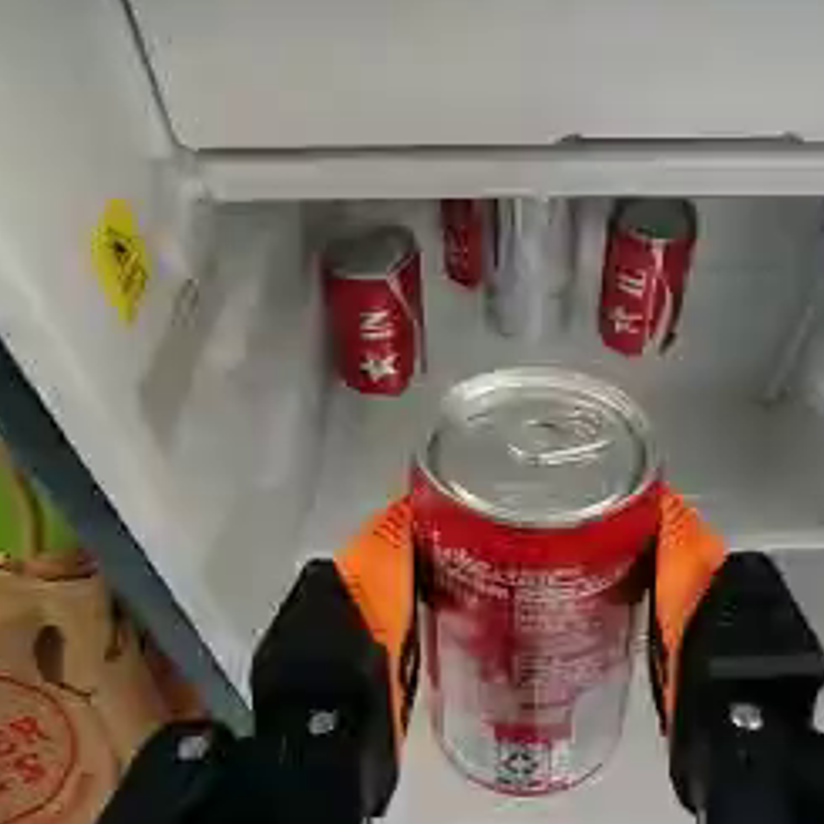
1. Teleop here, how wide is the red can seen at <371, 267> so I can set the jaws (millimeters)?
56 mm
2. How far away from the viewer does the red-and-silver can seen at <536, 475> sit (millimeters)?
171 mm
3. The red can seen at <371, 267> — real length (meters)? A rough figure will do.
0.10 m
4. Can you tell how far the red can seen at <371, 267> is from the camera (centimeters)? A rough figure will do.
46 cm
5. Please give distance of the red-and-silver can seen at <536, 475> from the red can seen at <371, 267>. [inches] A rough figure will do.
13 in
